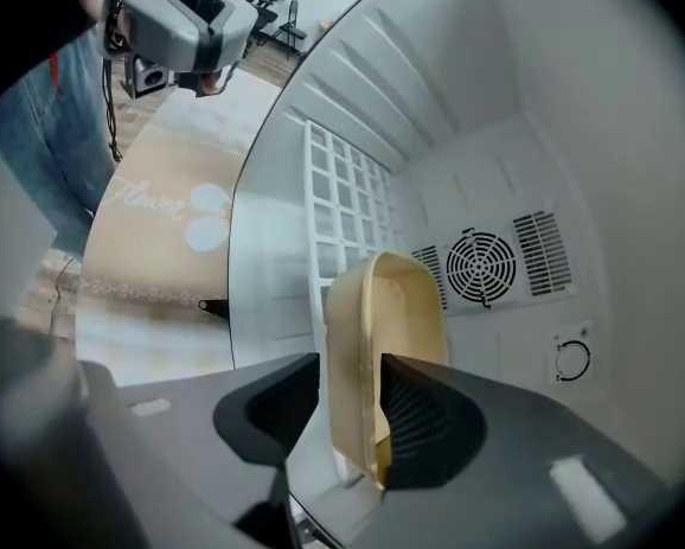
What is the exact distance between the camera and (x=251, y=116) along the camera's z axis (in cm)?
33.9

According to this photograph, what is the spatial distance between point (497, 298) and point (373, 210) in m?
0.182

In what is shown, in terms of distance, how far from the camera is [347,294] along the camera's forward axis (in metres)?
0.114

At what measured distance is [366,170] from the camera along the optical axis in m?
0.213

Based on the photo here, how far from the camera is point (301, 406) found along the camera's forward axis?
0.275ft

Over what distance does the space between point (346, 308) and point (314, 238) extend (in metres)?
0.063

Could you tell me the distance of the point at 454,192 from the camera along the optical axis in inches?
7.96

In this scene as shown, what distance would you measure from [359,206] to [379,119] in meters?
0.108

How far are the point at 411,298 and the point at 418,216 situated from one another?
0.135 m

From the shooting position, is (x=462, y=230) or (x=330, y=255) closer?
(x=330, y=255)

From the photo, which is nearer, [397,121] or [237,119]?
[397,121]

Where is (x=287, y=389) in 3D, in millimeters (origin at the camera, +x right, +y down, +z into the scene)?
(-25, 52, 72)

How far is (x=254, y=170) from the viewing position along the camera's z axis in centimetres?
22.2

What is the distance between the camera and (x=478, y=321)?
0.593ft

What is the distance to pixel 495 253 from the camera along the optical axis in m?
0.166

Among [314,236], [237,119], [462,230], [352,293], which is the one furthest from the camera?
[237,119]

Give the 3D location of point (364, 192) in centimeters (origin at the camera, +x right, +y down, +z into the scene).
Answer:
(2.6, -9.9, 20.2)
